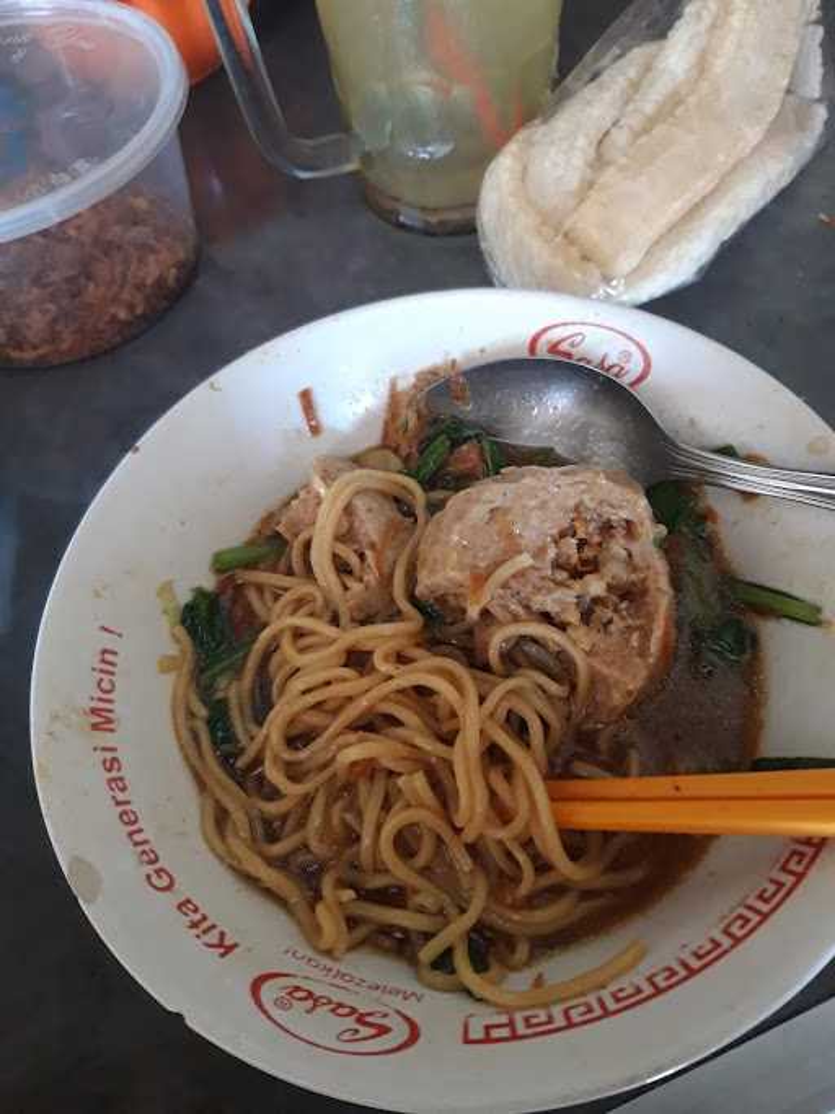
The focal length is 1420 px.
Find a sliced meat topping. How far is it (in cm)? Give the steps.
Location: (558, 571)
Edge pixels: (447, 503), (672, 640)
Size in the image = √((672 − 447)² + (640 − 503)²) = 263 px
True size ≈ 5.7 cm
Depth = focal length × true size / size in the image = 1420 × 5.7 / 263 = 30.8 cm
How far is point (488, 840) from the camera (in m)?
0.29
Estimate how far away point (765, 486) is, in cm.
30.0
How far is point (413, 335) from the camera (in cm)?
33.2
